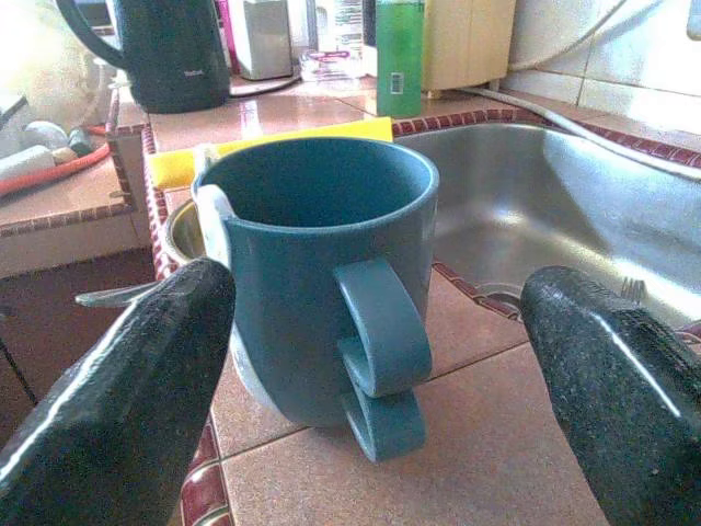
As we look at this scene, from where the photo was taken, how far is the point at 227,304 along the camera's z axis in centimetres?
9.4

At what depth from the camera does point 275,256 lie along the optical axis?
0.382 feet

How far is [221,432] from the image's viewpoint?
0.17 metres

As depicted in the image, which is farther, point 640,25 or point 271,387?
point 640,25

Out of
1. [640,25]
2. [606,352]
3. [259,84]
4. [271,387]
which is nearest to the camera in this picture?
[606,352]

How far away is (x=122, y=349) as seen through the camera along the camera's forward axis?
6.2 cm

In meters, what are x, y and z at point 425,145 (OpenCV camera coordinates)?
(0.099, -0.143, 0.561)

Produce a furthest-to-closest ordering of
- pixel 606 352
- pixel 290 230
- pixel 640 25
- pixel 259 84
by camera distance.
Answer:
pixel 259 84 → pixel 640 25 → pixel 290 230 → pixel 606 352

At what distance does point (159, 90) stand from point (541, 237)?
579mm

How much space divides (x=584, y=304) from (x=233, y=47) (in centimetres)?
93.9

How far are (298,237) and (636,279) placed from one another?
478mm

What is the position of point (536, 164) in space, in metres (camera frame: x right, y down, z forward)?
(0.242, -0.119, 0.563)

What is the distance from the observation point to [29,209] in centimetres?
64.9

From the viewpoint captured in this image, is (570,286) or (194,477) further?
(194,477)

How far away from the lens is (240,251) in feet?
0.40

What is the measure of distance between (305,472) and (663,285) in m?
0.44

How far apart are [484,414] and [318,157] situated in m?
0.12

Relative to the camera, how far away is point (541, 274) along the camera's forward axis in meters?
0.09

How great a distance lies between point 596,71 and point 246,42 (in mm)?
601

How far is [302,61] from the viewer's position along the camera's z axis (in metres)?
0.81

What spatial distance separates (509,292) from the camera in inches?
19.63

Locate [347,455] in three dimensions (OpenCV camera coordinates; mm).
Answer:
(0, 73, 162)

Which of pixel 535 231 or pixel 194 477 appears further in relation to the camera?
pixel 535 231
